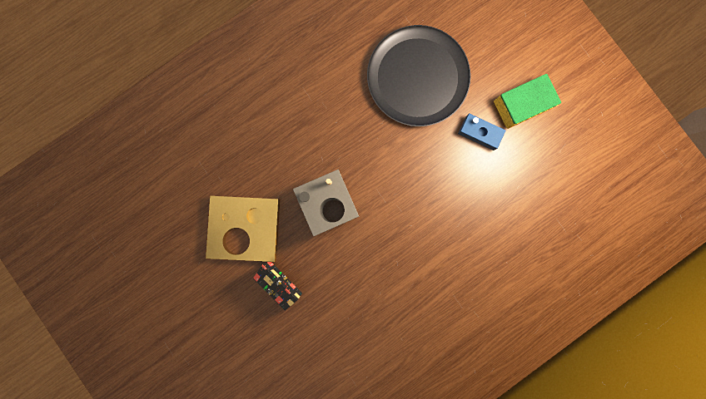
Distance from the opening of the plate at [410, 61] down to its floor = 11 millimeters
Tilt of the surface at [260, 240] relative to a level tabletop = 0°
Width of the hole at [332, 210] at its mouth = 43 millimeters
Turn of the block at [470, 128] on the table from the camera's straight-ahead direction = 66°
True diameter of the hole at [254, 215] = 30 millimeters
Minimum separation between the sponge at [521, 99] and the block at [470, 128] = 12 millimeters
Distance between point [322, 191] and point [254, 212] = 150 millimeters
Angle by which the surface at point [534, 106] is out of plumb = 90°
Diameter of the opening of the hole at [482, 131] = 18 millimeters
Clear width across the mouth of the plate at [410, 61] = 192 millimeters
